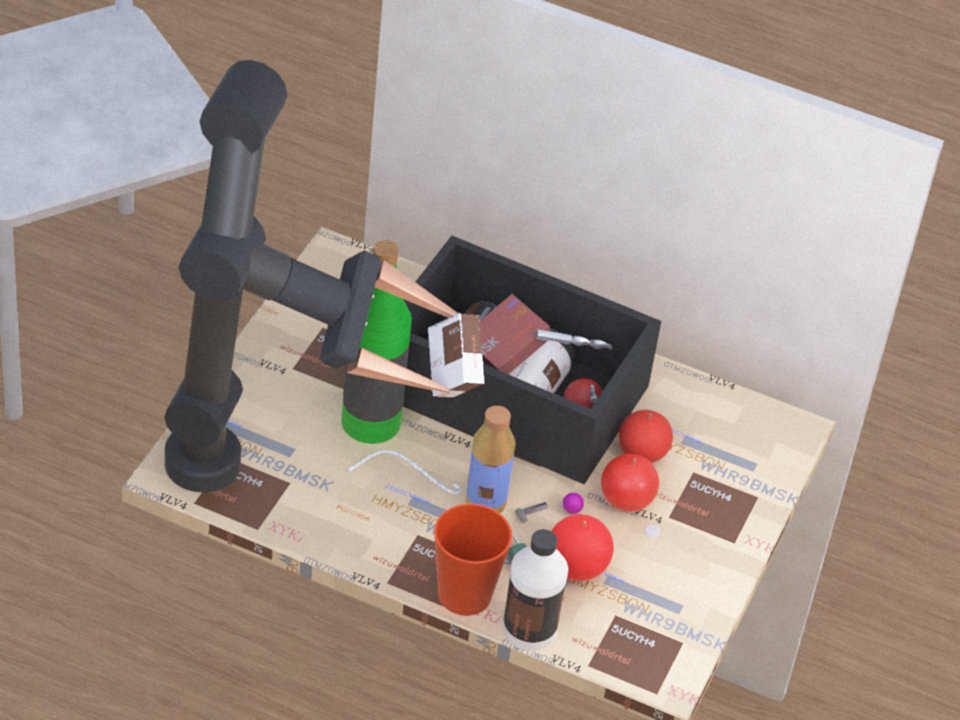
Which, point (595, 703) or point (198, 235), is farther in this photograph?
point (595, 703)

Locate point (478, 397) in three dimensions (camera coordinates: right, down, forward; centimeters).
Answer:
(-0.2, 4.7, 321.2)

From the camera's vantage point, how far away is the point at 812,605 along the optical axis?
13.684 feet

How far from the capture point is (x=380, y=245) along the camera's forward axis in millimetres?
3056

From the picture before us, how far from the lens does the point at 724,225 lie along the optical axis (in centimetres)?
344.4

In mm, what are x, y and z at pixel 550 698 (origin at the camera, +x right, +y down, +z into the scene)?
(109, 524, 3992)

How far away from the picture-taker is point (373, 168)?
11.983 ft

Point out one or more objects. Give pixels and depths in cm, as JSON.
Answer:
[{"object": "bottle", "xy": [535, 593], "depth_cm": 295.8}]

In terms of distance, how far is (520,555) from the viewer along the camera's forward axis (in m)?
2.97

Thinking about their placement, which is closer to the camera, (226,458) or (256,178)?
(256,178)

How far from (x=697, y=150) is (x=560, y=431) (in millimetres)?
453

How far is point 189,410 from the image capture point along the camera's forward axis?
3.06 m

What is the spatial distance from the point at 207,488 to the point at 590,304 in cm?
54.4

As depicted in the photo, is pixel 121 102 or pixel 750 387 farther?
pixel 121 102

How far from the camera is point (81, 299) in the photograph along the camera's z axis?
4.51 m

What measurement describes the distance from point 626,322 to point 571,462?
203 mm

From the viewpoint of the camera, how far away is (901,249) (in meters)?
3.34

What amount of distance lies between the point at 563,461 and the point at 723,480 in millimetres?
208
